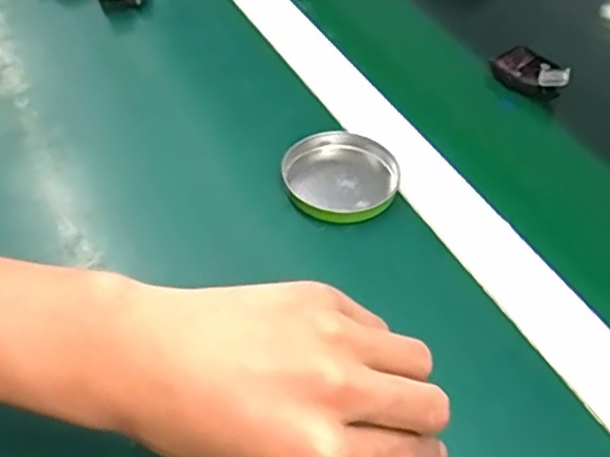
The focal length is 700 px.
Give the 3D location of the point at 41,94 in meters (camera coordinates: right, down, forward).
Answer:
(-0.171, -0.087, 0.454)

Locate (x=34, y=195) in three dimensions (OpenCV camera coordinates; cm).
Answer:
(-15.0, -1.8, 39.1)

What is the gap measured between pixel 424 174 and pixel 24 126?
24.6cm

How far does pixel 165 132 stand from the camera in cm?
42.8

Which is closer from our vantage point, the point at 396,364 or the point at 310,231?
the point at 396,364

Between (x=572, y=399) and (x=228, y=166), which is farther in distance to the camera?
(x=228, y=166)

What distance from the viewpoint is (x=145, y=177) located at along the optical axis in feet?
1.323

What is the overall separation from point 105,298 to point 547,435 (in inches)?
7.81

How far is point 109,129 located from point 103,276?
0.190 meters

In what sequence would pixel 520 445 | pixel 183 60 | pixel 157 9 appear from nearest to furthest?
1. pixel 520 445
2. pixel 183 60
3. pixel 157 9

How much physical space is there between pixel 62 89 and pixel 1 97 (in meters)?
0.038

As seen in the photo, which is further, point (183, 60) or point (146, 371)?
point (183, 60)

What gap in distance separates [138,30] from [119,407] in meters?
0.349

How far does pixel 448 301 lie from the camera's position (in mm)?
353

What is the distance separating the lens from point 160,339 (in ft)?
0.811

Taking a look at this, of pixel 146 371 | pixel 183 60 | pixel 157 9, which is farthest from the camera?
pixel 157 9

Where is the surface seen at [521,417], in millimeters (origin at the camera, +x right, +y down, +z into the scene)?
(98, 86, 312)

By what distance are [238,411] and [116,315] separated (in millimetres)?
58

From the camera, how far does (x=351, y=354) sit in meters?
0.237

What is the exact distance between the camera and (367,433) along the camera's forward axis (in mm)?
238

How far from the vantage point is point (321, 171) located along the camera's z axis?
411 millimetres

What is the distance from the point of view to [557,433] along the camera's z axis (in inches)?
12.06

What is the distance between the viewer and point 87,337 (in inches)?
9.70
